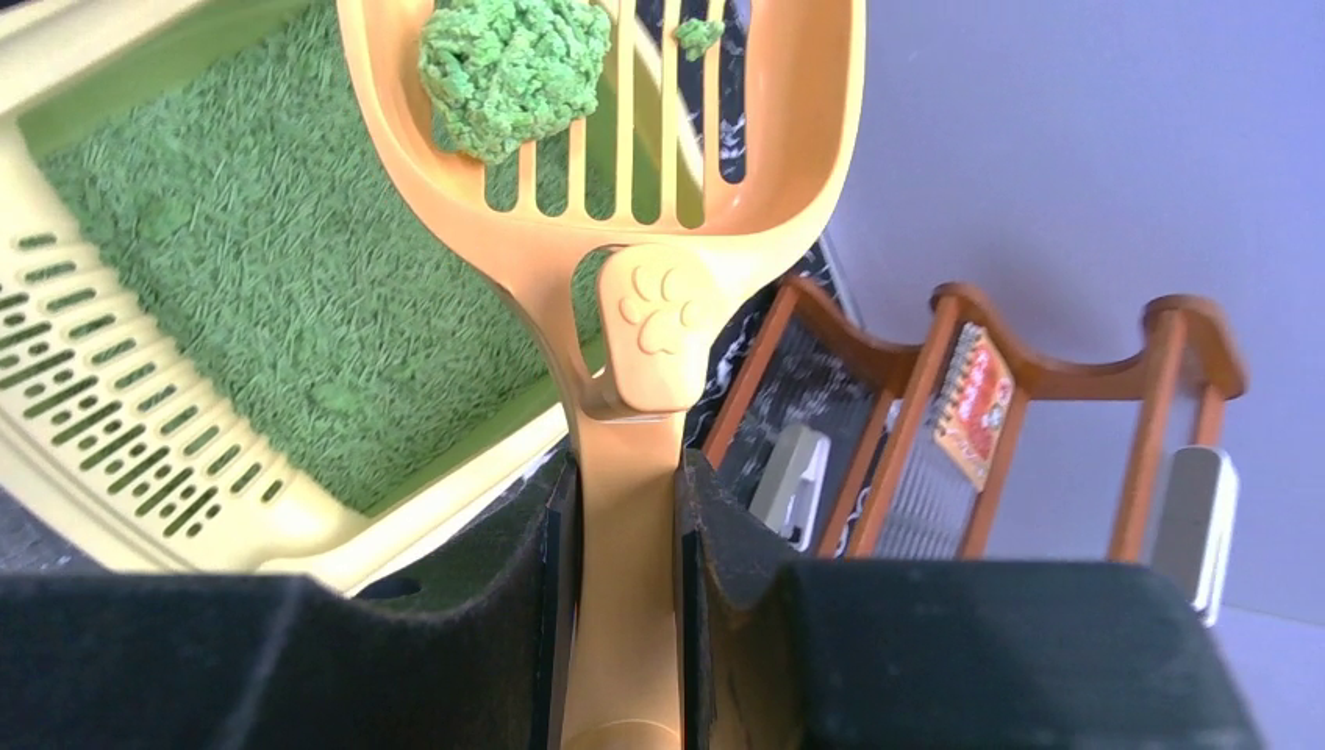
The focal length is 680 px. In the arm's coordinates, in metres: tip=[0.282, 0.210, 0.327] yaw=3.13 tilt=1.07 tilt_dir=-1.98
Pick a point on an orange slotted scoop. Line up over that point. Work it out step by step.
Orange slotted scoop: at (678, 277)
Spot straight below the gripper: (349, 441)
Offset right in the image ≈ -0.013 m (measured parallel to the ground, though from here the point appears right of the landing spot)
Offset up in the image ≈ 0.033 m
Image right, in the arm's axes = (cos(yaw), sin(yaw)) = (cos(3.13), sin(3.13)) = (-1.000, 0.012)
Image up, in the arm's axes = (-sin(yaw), cos(yaw)) = (-0.012, -1.000)
Move = offset right · image right + offset up · image up = -0.013 · (-1.000, 0.012) + 0.033 · (-0.012, -1.000) = (0.013, -0.033) m
New position = tip + move = (0.282, 0.210) + (0.013, -0.033) = (0.295, 0.177) m
Distance to move = √(0.013² + (-0.033)²) = 0.035 m
Lined up before the move (within 0.02 m)? 0.035 ≥ 0.02, so no
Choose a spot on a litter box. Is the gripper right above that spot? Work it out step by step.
Litter box: at (139, 464)
Spot straight below the gripper: (349, 441)
Offset right in the image ≈ -0.095 m
Offset up in the image ≈ -0.008 m
Image right, in the arm's axes = (cos(yaw), sin(yaw)) = (cos(3.13), sin(3.13)) = (-1.000, 0.012)
Image up, in the arm's axes = (-sin(yaw), cos(yaw)) = (-0.012, -1.000)
Move = offset right · image right + offset up · image up = -0.095 · (-1.000, 0.012) + (-0.008) · (-0.012, -1.000) = (0.095, 0.007) m
New position = tip + move = (0.282, 0.210) + (0.095, 0.007) = (0.377, 0.217) m
Distance to move = √(0.095² + 0.007²) = 0.095 m
Lined up (within 0.02 m)? 0.095 ≥ 0.02, so no
